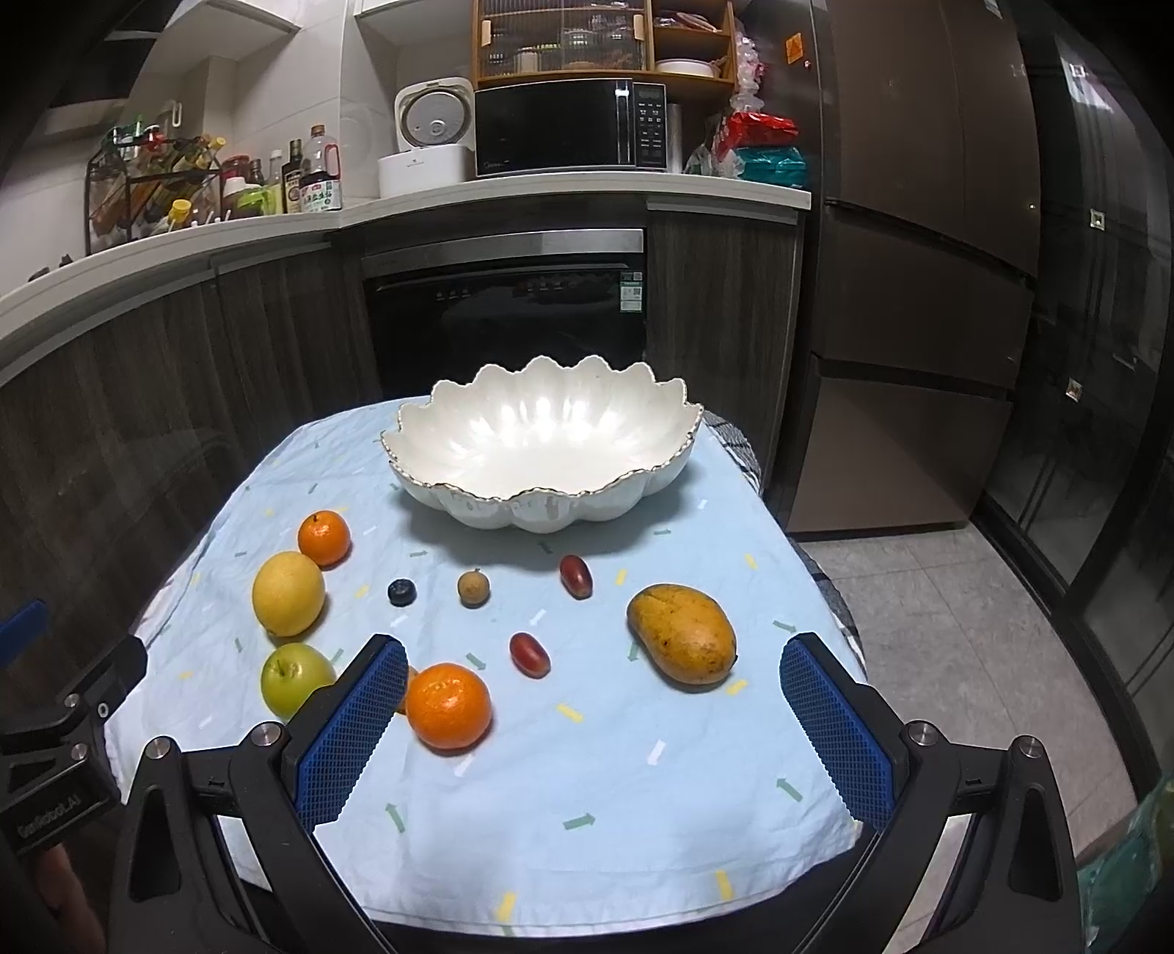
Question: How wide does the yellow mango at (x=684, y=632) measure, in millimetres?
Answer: 47mm

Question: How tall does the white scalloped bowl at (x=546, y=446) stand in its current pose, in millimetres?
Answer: 64mm

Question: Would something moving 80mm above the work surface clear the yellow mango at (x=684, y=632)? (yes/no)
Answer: Yes

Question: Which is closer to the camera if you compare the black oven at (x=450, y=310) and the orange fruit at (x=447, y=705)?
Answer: The orange fruit

